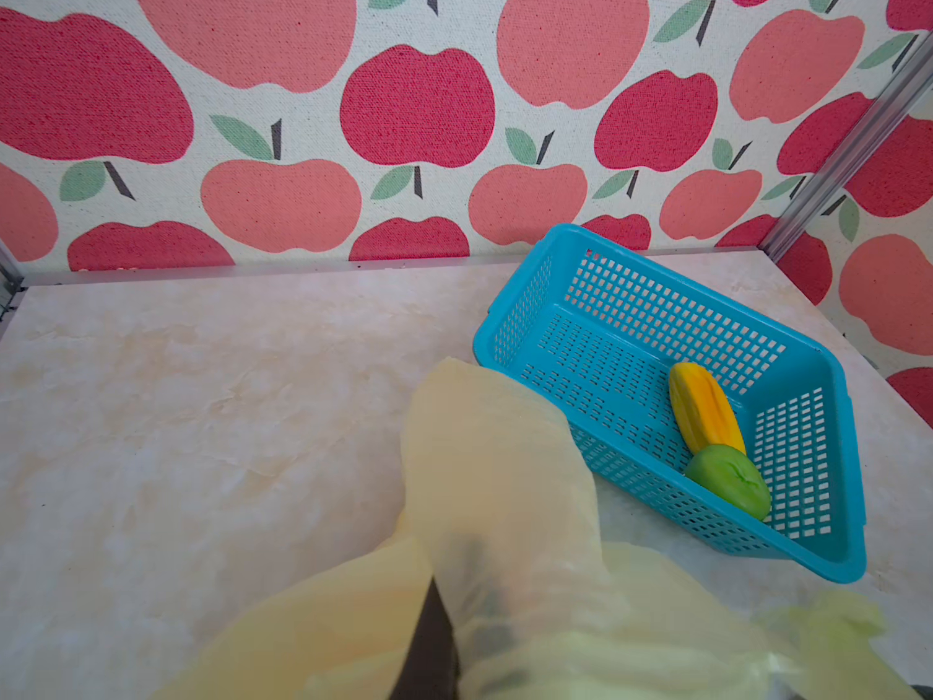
[request] Which side edge of the frame is the green fruit @ x=721, y=469 closest to: right or left? Return JSON.
[reply] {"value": "right"}
[request] To bring the green fruit @ x=721, y=469 to the middle of the view, should the viewport pan right or left? Return JSON.
[reply] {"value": "right"}
